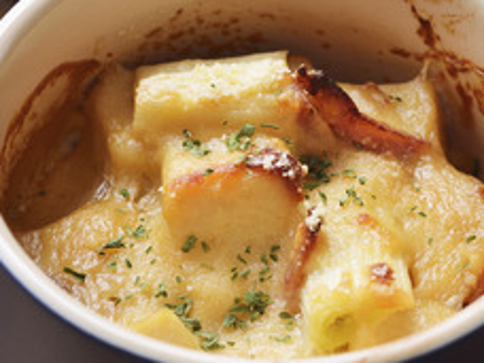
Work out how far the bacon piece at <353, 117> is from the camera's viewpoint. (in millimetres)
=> Approx. 526 mm.
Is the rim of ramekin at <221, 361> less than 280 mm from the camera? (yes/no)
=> No.
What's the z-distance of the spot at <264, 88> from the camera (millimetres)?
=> Approx. 526 mm.
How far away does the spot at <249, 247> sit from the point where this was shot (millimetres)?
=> Approx. 512 mm.
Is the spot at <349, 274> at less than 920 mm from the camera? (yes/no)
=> Yes.
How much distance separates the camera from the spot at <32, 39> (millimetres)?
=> Approx. 515 mm.
